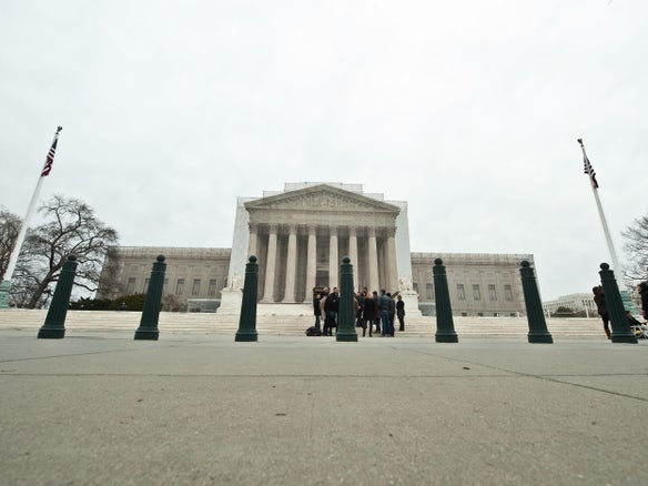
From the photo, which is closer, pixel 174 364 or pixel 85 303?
pixel 174 364

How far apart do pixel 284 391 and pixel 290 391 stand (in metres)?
0.02

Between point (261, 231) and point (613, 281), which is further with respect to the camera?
point (261, 231)

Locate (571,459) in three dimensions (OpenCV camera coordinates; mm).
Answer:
(490, 429, 691)

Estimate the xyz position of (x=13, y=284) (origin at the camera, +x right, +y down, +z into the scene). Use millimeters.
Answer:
(-22590, 3053, 26199)

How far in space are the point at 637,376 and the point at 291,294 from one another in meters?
31.6

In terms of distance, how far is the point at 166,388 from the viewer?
1473mm

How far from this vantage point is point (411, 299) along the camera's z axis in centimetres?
2986

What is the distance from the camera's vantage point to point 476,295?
56.2 m

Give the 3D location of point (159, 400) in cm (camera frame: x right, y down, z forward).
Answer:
(-58, 55, 125)

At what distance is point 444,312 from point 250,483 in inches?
243

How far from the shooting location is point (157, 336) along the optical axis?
19.7 feet

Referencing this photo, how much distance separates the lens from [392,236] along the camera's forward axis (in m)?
37.1

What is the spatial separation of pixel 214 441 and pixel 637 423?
1.11m

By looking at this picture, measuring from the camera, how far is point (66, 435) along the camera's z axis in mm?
809

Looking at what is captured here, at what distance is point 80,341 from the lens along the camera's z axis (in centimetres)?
500

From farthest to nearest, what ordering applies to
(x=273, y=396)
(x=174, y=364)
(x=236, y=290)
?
(x=236, y=290) > (x=174, y=364) > (x=273, y=396)

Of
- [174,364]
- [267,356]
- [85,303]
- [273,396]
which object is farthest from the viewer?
[85,303]

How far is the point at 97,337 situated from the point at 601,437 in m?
7.35

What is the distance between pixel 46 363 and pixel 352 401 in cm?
211

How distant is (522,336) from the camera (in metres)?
12.9

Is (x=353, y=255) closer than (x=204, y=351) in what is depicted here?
No

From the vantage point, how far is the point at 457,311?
54.2 meters
